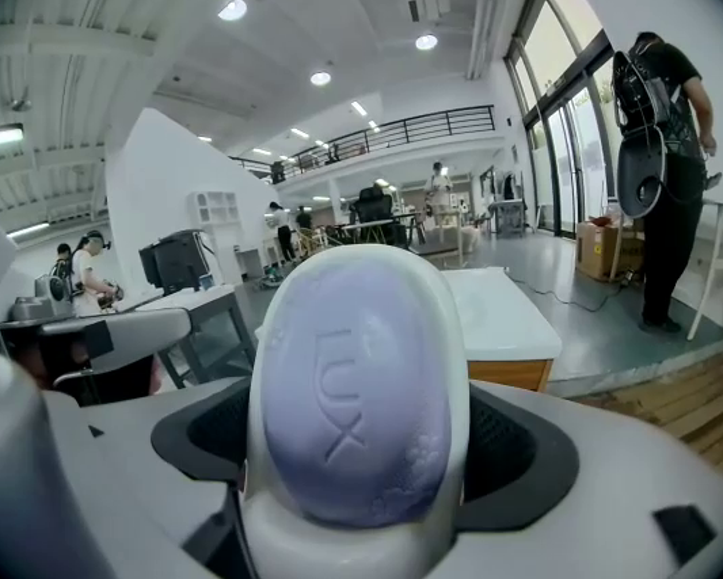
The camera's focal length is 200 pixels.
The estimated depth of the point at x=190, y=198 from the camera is 281.5 centimetres.
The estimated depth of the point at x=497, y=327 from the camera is 32.4 centimetres.
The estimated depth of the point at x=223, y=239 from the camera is 347.3 centimetres.
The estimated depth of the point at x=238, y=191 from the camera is 380.5 centimetres.
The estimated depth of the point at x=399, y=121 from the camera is 493.4 centimetres.
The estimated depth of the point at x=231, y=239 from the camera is 365.4 centimetres.
